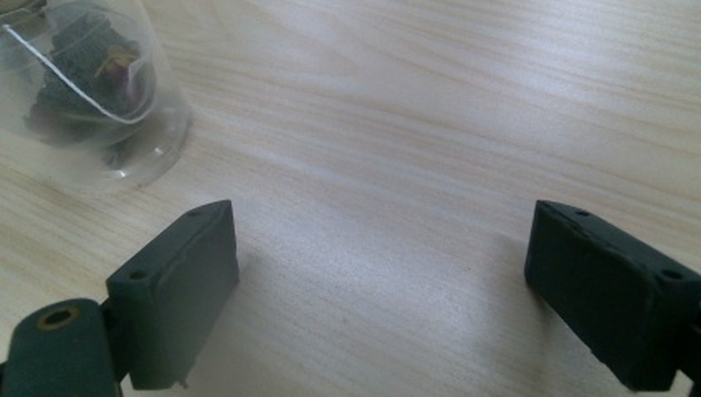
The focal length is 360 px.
range to the surface at (233, 321)	4 inches.
the surface at (225, 311) distance from lens	4 inches.
closest between the surface at (176, 373) and the surface at (268, 126)	The surface at (176, 373).
true distance the surface at (276, 290) to the surface at (268, 126)	2 inches.
distance from camera to the surface at (381, 288)	4 inches.
depth at the surface at (276, 290)	4 inches.
